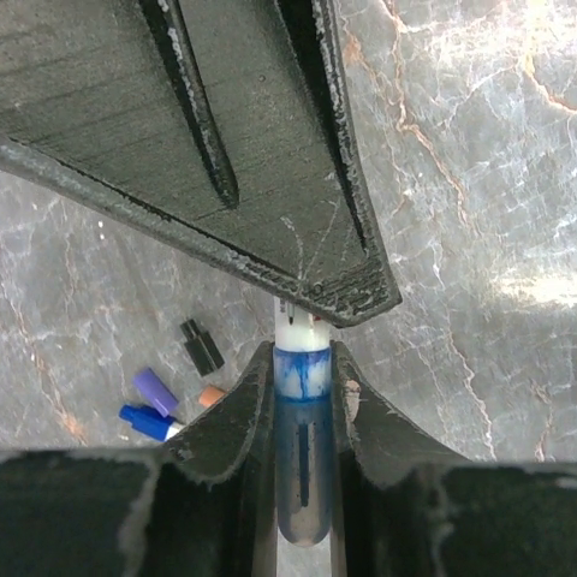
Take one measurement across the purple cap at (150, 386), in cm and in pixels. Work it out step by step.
True size ≈ 3.0 cm
Edge pixels: (139, 373), (171, 411)
Apparent size = √((171 − 139)² + (411 − 373)²) = 50 px
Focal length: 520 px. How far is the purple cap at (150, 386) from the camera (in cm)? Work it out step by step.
Depth = focal length × true size / apparent size = 520 × 3.0 / 50 = 31.2 cm
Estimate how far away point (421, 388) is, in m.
0.292
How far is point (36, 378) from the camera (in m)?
0.336
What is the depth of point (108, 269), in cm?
31.3
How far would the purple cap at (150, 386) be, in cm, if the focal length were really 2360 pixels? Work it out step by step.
Depth = focal length × true size / apparent size = 2360 × 3.0 / 50 = 141.6 cm
